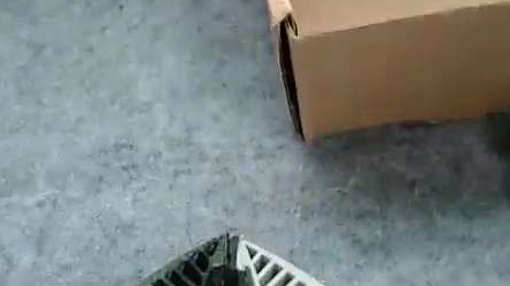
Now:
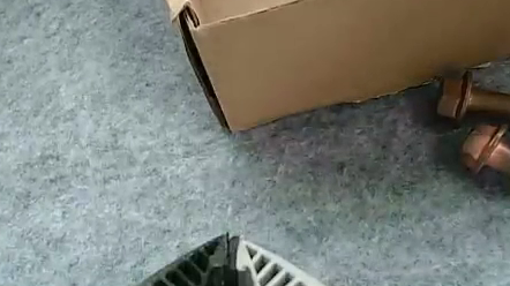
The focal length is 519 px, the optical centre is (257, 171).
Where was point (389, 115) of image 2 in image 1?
[466, 139]
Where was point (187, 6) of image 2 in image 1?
[289, 15]
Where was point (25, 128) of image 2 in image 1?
[102, 115]
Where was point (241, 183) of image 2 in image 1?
[310, 191]
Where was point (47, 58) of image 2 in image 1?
[128, 50]
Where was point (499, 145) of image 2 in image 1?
out of view
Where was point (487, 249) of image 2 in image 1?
out of view
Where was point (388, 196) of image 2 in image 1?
[459, 219]
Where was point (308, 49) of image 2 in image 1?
[398, 65]
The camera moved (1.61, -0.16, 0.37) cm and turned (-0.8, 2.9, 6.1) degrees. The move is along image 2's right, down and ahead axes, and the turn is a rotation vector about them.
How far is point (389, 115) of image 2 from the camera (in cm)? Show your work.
Same point in image 1: (466, 139)
Lens distortion: small
Corrected for the turn = (466, 139) rotated by (0.8, -2.9, -6.1) degrees = (431, 112)
Disparity in x = 431 - 389 = 42 px
Pixels from centre = 431 - 257 = 174 px
Depth = (focal length × move right - pixels from centre × move ahead) / disparity = (519 × 1.61 - 174 × 0.37) / 42 = (835.59 - 64.38) / 42 = 771.21 / 42 = 18.4 cm
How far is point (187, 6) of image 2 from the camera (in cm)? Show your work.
Same point in image 1: (289, 15)
Lens distortion: small
Corrected for the turn = (289, 15) rotated by (0.8, -2.9, -6.1) degrees = (246, 6)
Disparity in x = 246 - 187 = 59 px
Pixels from centre = 246 - 257 = -11 px
Depth = (focal length × move right - pixels from centre × move ahead) / disparity = (519 × 1.61 - (-11) × 0.37) / 59 = (835.59 - (-4.07)) / 59 = 839.66 / 59 = 14.2 cm
